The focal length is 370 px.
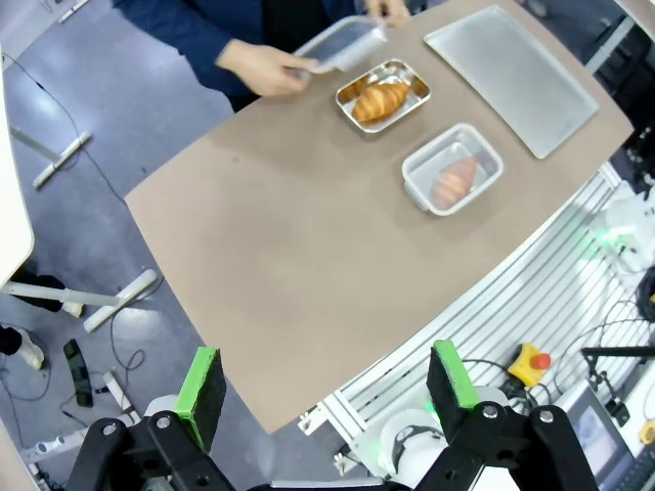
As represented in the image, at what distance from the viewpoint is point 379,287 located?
27.28 inches

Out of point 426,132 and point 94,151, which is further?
point 94,151

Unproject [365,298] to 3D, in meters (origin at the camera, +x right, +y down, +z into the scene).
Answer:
(0.072, 0.088, 0.690)

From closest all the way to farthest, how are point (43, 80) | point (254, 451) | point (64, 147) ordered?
point (254, 451)
point (64, 147)
point (43, 80)

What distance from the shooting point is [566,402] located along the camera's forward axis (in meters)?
0.69

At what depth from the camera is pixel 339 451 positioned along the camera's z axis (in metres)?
1.47

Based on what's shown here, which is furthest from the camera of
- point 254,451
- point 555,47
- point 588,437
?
point 254,451

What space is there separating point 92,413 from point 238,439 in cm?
82.2

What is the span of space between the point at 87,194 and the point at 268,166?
1.57 m

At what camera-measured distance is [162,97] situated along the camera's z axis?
1835 millimetres

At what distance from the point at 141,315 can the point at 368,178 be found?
140.2 centimetres

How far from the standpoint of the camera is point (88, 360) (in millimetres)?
1589

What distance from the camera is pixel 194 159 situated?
75.9 cm

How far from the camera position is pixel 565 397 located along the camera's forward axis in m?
0.71

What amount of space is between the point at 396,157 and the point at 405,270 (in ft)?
0.77

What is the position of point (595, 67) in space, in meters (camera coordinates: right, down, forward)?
(1.501, -1.032, 1.504)

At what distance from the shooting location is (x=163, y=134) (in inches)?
70.31

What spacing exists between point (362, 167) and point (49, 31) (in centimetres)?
323.6

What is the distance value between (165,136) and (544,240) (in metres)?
1.80

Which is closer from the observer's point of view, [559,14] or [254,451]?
[254,451]

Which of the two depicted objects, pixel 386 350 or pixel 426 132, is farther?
pixel 426 132

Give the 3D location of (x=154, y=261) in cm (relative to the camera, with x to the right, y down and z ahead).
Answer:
(-83.6, 5.0, 166.1)

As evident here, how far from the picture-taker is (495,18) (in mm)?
813
